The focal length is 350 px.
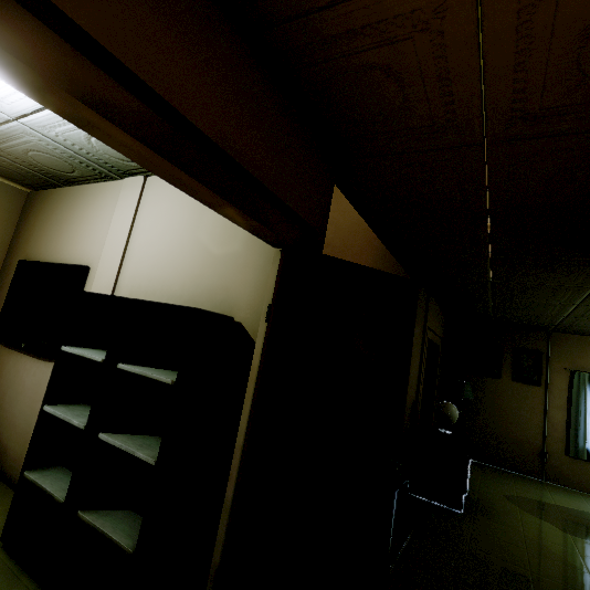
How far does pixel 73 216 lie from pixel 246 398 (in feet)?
9.56

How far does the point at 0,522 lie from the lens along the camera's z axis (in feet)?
8.47

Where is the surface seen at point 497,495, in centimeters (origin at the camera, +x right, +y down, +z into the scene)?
(299, 294, 544)

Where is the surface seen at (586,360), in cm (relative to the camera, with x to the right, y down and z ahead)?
(557, 123, 692)

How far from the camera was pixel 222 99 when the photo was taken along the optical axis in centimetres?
134

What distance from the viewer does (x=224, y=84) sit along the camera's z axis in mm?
1346

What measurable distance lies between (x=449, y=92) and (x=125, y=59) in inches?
52.3

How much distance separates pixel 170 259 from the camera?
2.70m

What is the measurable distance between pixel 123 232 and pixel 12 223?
218cm

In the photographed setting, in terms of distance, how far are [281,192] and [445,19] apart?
94 cm

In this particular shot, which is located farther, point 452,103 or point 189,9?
point 452,103

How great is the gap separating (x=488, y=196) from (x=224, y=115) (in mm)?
1892

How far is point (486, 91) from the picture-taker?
1.50 m

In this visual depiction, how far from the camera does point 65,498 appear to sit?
6.99 ft

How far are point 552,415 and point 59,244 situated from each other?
28.2ft

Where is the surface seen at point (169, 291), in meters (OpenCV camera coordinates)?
(-0.94, -0.04, 2.63)

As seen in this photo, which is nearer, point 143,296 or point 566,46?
point 566,46

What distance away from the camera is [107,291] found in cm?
295

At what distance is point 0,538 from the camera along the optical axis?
7.69 ft

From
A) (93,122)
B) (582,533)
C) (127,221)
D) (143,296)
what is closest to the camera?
(93,122)

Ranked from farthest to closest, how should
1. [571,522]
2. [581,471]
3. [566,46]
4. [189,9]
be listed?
[581,471], [571,522], [566,46], [189,9]

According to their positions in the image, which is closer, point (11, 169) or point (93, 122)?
point (93, 122)

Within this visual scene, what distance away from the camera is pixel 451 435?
4985mm
